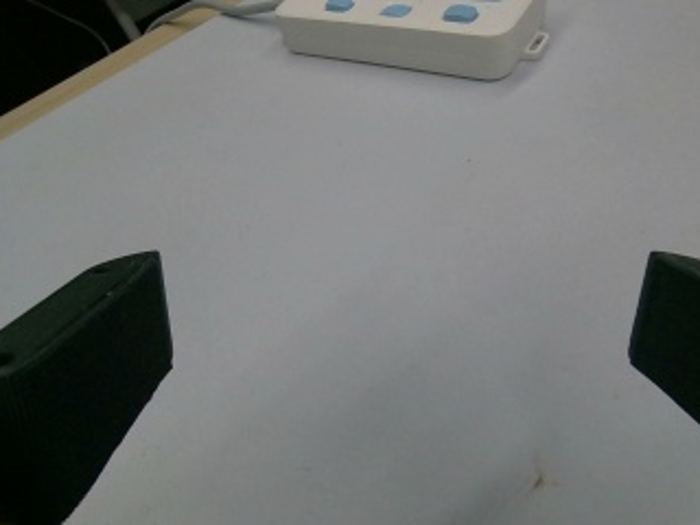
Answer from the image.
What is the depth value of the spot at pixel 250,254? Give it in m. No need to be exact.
0.23 meters
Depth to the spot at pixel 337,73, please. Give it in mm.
311 millimeters
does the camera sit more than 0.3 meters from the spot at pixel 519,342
no
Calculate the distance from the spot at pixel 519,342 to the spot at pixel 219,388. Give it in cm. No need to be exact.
12 centimeters
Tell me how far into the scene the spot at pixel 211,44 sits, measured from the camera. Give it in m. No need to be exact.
0.38 meters
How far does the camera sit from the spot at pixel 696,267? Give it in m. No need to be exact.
0.08 meters
